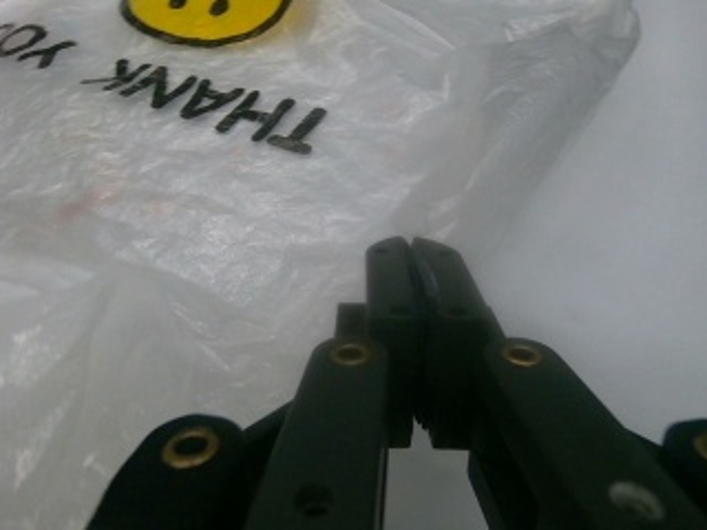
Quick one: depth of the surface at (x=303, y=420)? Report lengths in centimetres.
Approx. 6.0 centimetres.
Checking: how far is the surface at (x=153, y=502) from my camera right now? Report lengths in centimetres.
Approx. 5.1 centimetres.
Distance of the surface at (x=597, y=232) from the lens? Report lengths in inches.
Approx. 5.8 inches.
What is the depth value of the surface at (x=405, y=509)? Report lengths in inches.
Approx. 4.2 inches.
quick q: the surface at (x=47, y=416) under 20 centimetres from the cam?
Yes.
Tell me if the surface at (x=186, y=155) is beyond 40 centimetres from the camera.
No.
